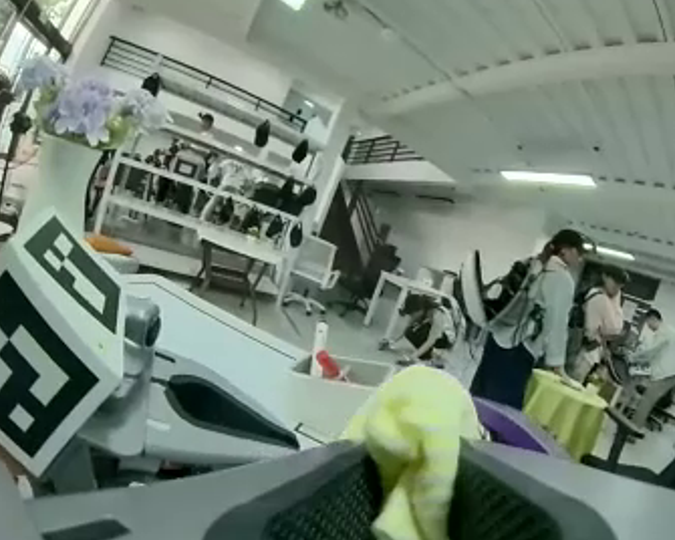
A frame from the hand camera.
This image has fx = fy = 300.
Operator: depth from camera for the spot at x=355, y=95
Reply in plain English.
Robot: Approximately 3.76 m.
Operator: In the actual world, the spot at x=355, y=95 is how far from the spot at x=224, y=208? Reply in plain English.
Robot: My estimate is 2.23 m.
Operator: Give me the range from the camera to the spot at x=573, y=452. Reply in plain English.
Robot: Maybe 1.10 m.
Operator: What's the depth of the spot at x=549, y=152 in this frame? Reply in plain English.
Robot: It's 2.98 m away.
